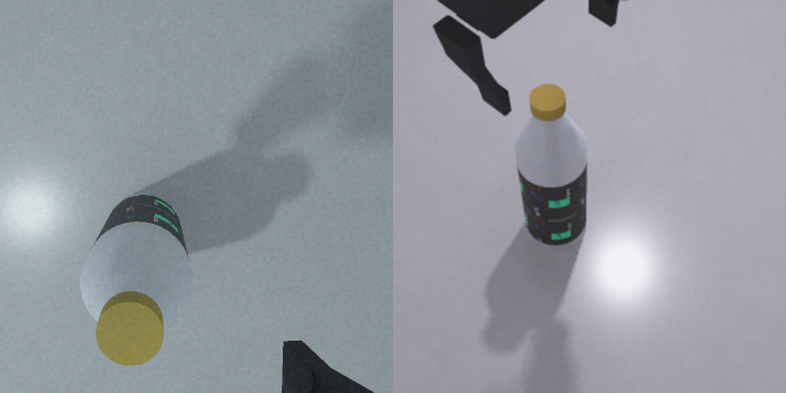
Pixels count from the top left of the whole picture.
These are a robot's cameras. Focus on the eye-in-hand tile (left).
Query: How far would the fingers have to move in a straight line to touch the bottle at x=137, y=274?
Result: Approx. 7.8 cm.
